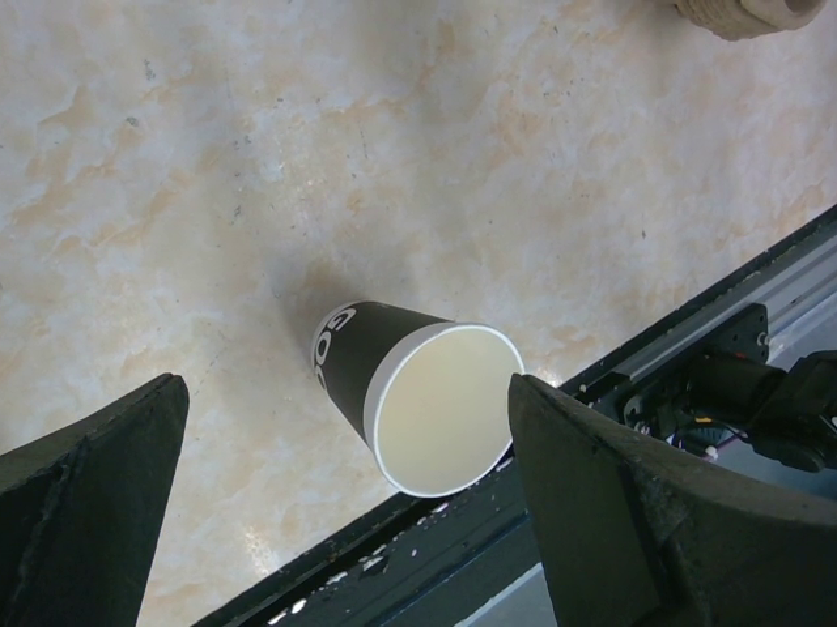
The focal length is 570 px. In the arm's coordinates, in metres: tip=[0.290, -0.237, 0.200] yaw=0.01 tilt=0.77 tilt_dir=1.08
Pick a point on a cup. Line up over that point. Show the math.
Cup: pixel (415, 369)
Spot straight below the gripper: (202, 284)
Offset right in the picture: about 0.073 m
Offset up in the picture: about -0.028 m
Picture right, in the arm's axes = (cos(yaw), sin(yaw)) = (cos(0.01), sin(0.01)) = (1.000, 0.010)
Picture up, in the arm's axes = (-sin(yaw), cos(yaw)) = (-0.010, 1.000)
Move = offset right * picture right + offset up * picture up = 0.073 * (1.000, 0.010) + (-0.028) * (-0.010, 1.000) = (0.073, -0.027) m
Target = tip + move = (0.290, -0.237) + (0.073, -0.027) = (0.363, -0.264) m
Distance to move = sqrt(0.073^2 + (-0.027)^2) = 0.078 m
Lined up before the move (within 0.02 m)? 0.078 >= 0.02, so no
